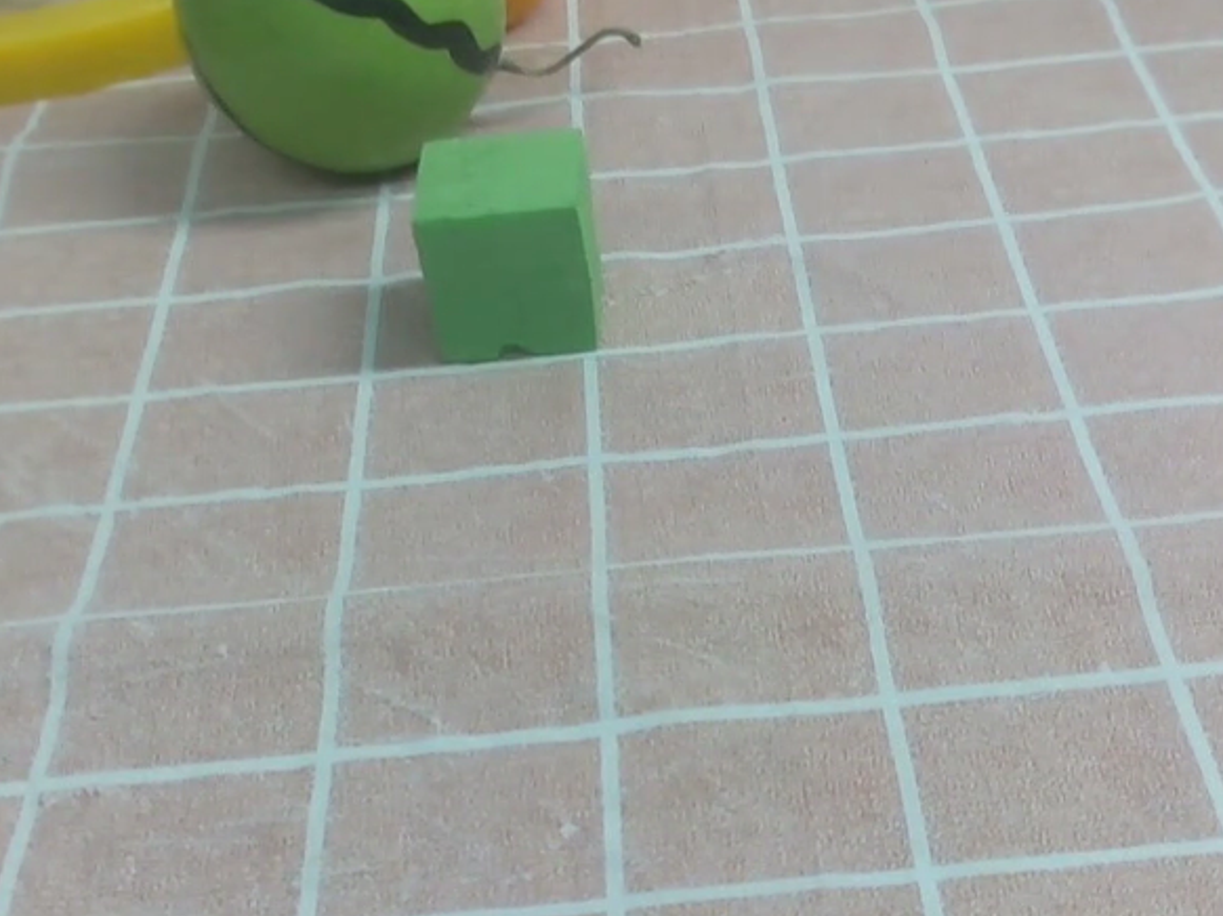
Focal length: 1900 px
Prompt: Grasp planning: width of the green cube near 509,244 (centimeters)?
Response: roughly 3.7 centimeters

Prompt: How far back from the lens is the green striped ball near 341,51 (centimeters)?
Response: roughly 44.0 centimeters

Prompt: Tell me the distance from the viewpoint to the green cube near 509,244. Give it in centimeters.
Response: roughly 39.6 centimeters

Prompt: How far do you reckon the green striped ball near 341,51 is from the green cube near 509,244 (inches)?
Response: roughly 3.3 inches

